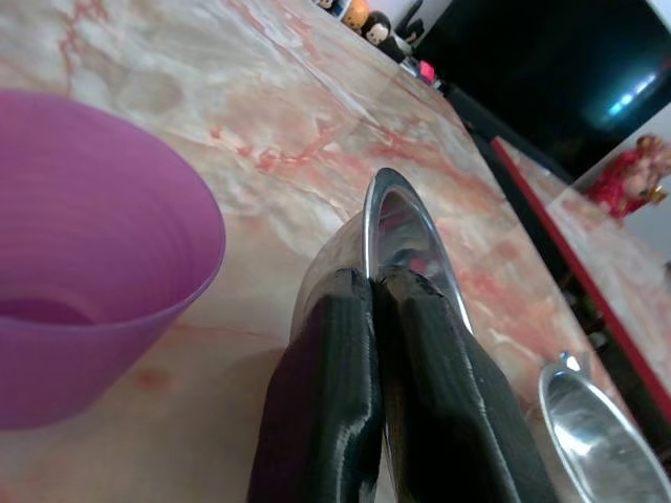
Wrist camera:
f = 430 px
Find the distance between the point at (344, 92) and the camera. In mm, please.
536 millimeters

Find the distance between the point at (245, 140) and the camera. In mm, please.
321 millimeters

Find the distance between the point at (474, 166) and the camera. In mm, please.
695 millimeters

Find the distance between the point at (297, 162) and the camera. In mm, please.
347 millimeters

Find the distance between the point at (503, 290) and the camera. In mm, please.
429 millimeters

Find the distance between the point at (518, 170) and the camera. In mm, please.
899 millimeters

